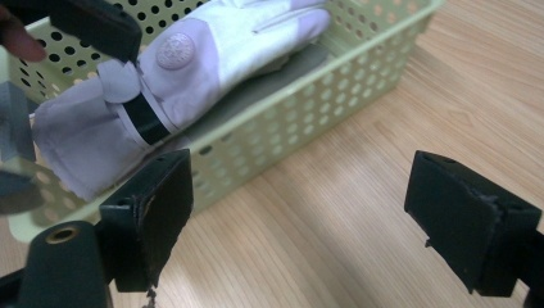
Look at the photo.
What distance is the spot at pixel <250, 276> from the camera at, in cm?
about 19.0 cm
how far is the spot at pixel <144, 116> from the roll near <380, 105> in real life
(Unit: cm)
I can't tell, because I don't see any roll.
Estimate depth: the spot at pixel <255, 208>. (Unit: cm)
about 21.3 cm
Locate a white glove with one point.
<191, 64>
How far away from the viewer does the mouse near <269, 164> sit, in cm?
I don't see the mouse anywhere in the frame.
